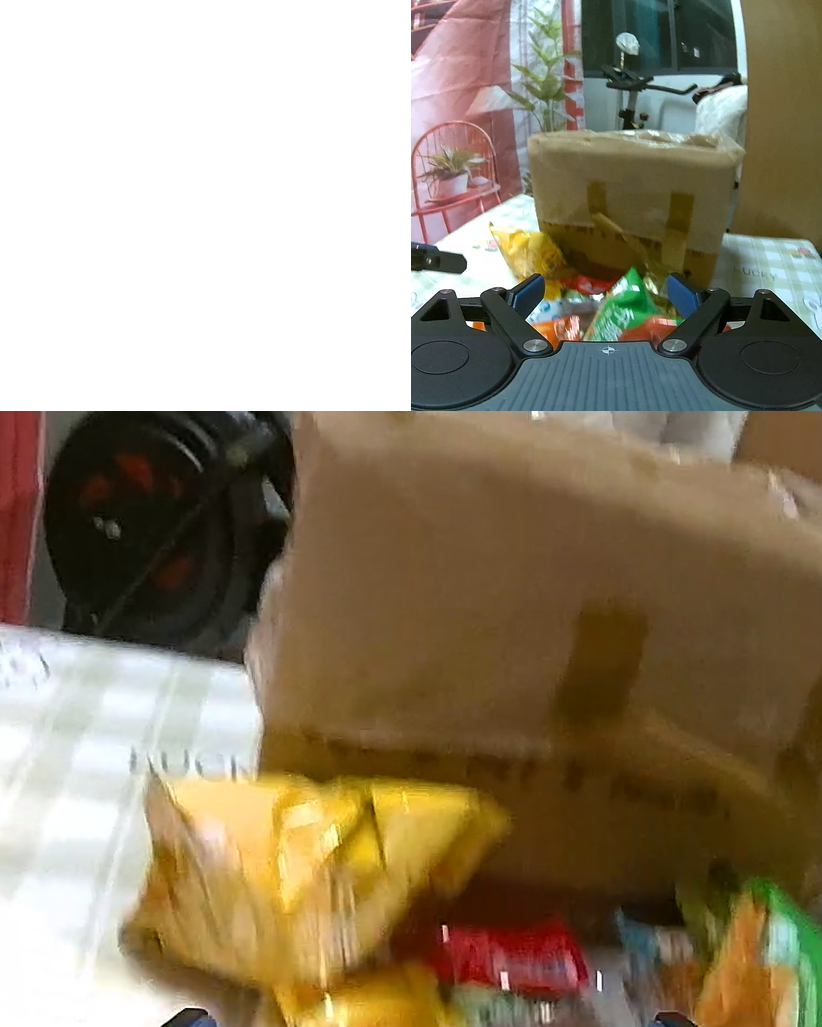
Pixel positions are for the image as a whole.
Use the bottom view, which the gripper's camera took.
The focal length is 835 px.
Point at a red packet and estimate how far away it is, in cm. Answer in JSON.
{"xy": [513, 956], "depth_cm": 35.6}
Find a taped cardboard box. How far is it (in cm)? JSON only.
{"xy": [558, 631], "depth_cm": 30.1}
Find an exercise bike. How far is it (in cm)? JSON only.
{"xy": [178, 486], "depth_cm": 118.0}
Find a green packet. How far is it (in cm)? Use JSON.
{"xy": [793, 966], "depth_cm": 28.3}
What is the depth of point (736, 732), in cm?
33.4
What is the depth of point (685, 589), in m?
0.293
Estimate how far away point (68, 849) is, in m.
0.364
